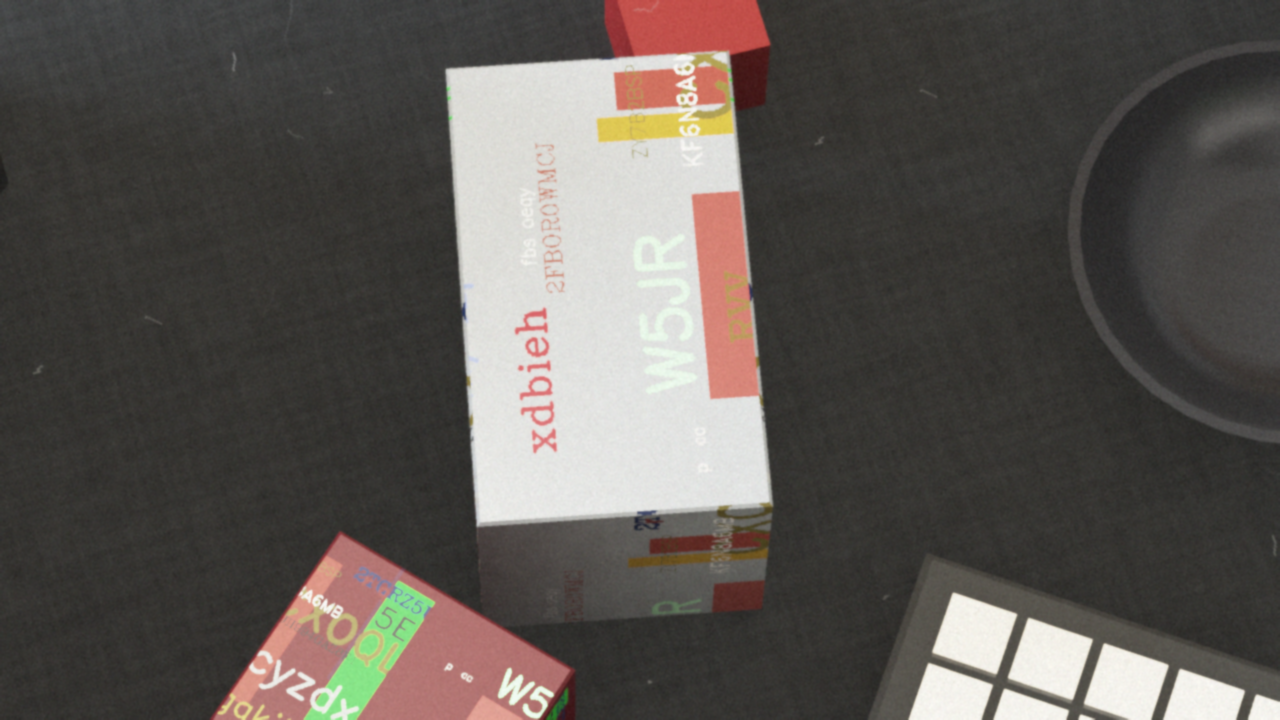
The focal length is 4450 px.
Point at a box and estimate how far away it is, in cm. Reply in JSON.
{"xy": [609, 339], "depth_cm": 103.6}
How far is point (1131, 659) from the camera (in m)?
1.064
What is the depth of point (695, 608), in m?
1.081
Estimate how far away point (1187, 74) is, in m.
1.114
